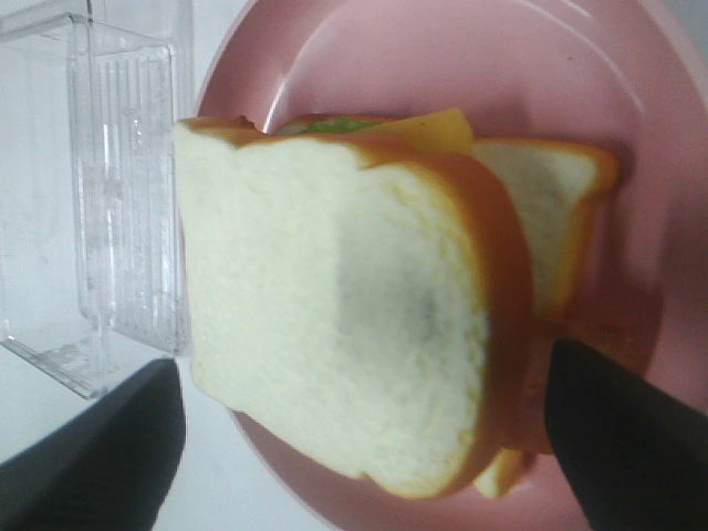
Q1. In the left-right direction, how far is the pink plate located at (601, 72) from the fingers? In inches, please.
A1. 3 to the right

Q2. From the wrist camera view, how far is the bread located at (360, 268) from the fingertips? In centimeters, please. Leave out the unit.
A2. 4

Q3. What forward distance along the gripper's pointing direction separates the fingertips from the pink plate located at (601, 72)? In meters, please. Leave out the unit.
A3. 0.05

